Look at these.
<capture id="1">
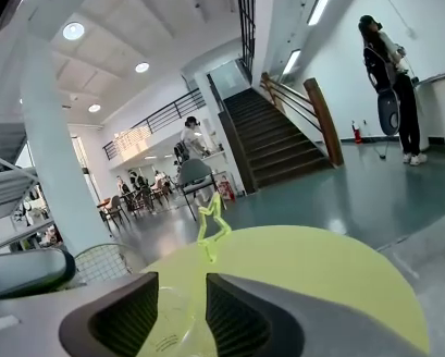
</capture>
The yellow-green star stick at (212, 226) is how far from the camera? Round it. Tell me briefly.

Approximately 1.8 meters.

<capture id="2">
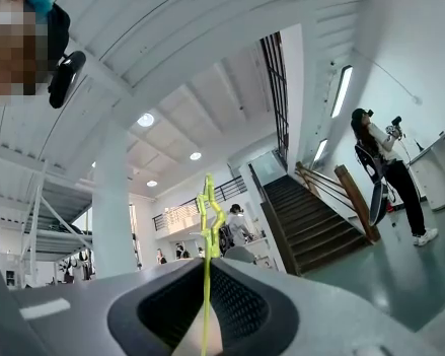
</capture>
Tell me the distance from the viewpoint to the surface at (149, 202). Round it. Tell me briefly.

Roughly 8.2 meters from the viewpoint.

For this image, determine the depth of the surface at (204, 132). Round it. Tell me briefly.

Its depth is about 7.2 meters.

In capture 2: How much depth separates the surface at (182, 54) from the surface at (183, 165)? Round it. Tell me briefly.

Roughly 7.0 meters farther from the camera.

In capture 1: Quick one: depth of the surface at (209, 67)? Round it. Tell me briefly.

That's 6.8 meters.

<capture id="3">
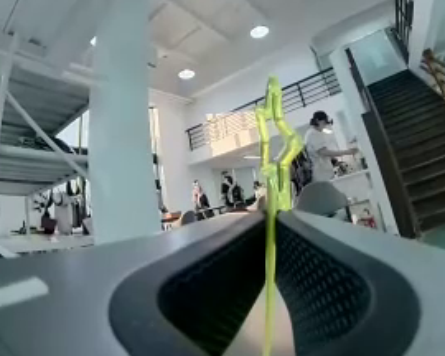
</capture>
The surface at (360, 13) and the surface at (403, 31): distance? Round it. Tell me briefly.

Close to 1.7 meters.

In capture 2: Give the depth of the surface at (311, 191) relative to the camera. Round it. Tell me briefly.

3.9 meters from the camera.

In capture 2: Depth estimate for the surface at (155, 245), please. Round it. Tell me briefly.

7.1 meters, roughly.

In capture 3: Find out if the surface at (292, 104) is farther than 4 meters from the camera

Yep.

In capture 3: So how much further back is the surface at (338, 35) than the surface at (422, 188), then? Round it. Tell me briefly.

3.8 meters more distance.

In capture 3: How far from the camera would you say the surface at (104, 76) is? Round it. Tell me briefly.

1.2 meters.

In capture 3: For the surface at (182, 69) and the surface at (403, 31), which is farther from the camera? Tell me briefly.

Probably the surface at (182, 69).

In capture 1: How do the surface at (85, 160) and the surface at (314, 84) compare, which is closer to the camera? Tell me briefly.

The surface at (314, 84) is closer.

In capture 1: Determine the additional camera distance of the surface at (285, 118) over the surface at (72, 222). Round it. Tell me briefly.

It's 2.8 meters deeper.

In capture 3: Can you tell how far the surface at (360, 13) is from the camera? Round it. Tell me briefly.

Roughly 5.0 meters from the viewpoint.

